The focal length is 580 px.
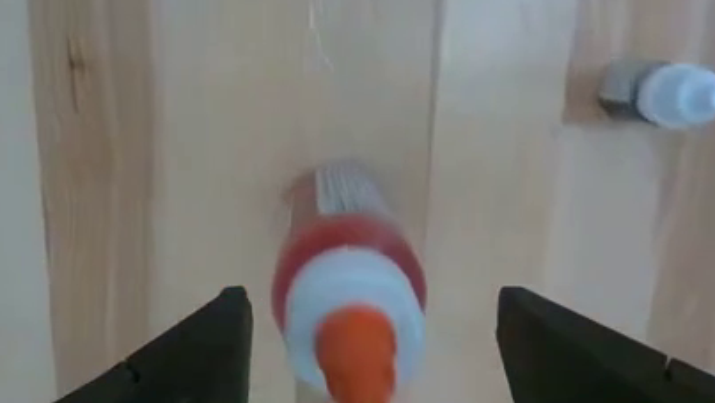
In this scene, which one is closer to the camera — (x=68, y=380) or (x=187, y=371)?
(x=187, y=371)

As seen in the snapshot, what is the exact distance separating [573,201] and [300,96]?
0.10 metres

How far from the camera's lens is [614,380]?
7.2 centimetres

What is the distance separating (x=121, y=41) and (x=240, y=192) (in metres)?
0.06

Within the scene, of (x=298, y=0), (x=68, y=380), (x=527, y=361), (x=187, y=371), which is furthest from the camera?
(x=68, y=380)

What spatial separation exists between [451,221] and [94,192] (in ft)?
0.41

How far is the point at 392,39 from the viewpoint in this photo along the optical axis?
18.9 cm

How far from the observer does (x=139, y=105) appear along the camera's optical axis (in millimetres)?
187

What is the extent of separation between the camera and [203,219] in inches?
7.76

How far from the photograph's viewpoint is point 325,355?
0.319 feet

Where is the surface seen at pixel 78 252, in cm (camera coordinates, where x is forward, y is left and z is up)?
(19.6, 9.9, -1.8)

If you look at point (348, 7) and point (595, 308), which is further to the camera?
point (595, 308)

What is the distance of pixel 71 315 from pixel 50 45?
0.09m

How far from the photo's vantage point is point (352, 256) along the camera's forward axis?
0.11 meters

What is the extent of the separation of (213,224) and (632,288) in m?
0.15

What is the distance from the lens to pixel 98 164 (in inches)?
7.49

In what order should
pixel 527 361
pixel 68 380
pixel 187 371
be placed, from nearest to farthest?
pixel 187 371
pixel 527 361
pixel 68 380

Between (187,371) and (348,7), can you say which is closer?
(187,371)

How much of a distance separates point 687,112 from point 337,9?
4.17 inches

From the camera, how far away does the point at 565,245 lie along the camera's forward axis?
0.687ft

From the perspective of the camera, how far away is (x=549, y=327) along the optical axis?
0.09 meters

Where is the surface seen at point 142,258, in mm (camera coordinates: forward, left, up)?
(199, 76, -20)

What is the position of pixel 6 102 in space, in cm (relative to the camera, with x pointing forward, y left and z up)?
(18.3, 11.7, 3.3)
